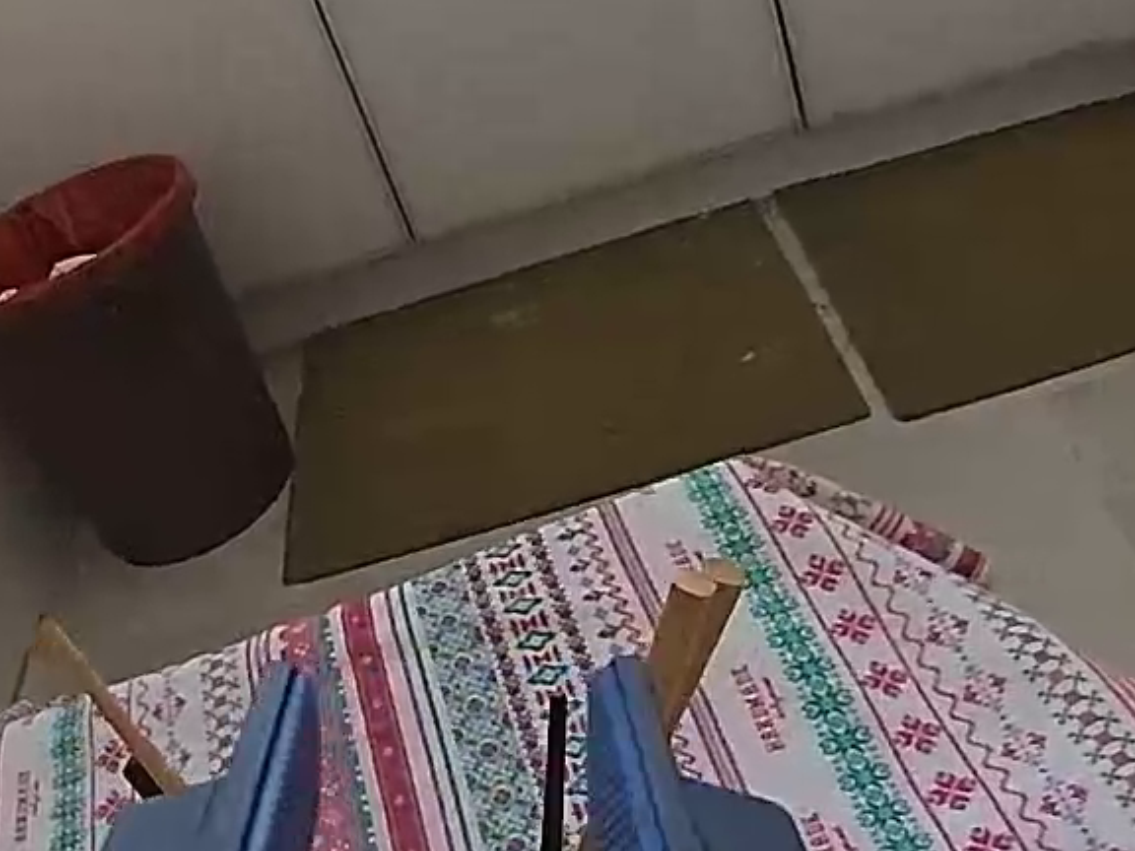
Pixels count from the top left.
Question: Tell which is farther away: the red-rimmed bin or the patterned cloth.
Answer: red-rimmed bin

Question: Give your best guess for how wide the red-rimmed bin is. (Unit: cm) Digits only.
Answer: 21.6

